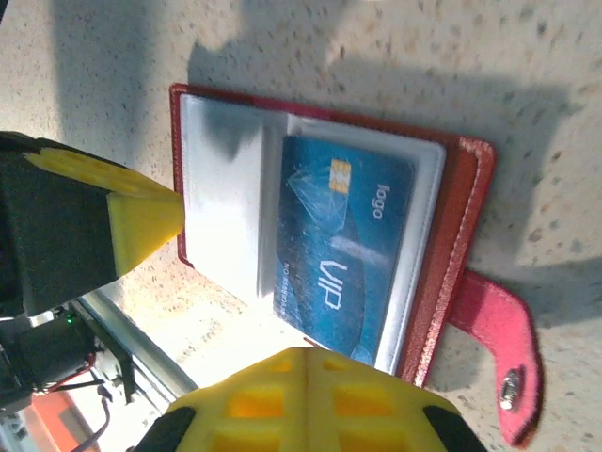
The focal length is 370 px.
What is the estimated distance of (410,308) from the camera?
127mm

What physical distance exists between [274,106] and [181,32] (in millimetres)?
73

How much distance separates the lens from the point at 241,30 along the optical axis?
0.15 m

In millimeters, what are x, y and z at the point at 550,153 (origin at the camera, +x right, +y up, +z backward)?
(66, 20, -96)

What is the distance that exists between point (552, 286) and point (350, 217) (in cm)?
6.5

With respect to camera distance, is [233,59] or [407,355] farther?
[233,59]

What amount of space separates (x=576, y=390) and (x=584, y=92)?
84mm

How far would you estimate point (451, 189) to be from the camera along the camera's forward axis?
109 mm

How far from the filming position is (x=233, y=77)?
16.5 centimetres

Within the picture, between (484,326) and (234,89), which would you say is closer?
(484,326)

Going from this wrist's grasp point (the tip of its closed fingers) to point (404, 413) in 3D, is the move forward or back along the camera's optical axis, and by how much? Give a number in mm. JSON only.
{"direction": "back", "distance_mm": 32}

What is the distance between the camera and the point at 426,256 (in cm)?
11.9

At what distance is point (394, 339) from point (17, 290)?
145 mm

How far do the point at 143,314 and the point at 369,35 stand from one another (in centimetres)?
28.3

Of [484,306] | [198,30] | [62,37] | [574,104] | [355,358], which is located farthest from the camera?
[62,37]

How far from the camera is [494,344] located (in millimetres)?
117

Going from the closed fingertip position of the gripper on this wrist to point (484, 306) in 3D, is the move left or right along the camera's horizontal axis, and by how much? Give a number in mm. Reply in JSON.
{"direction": "right", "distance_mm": 56}

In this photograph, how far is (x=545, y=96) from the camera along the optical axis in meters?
0.09

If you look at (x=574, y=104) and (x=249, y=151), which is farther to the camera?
(x=249, y=151)

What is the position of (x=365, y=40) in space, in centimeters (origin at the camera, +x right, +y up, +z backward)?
(2.1, 6.2, -12.1)

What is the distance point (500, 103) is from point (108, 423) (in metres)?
0.56

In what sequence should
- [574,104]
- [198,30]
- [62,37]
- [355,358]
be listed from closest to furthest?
1. [574,104]
2. [355,358]
3. [198,30]
4. [62,37]

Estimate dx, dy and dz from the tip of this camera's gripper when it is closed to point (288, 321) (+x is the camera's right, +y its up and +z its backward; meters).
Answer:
(-0.008, -0.008, -0.078)

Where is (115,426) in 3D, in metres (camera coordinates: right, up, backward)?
(-0.241, -0.252, -0.469)

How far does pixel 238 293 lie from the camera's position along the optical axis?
191 mm

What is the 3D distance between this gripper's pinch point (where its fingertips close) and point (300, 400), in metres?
0.03

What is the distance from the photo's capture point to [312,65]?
5.37 inches
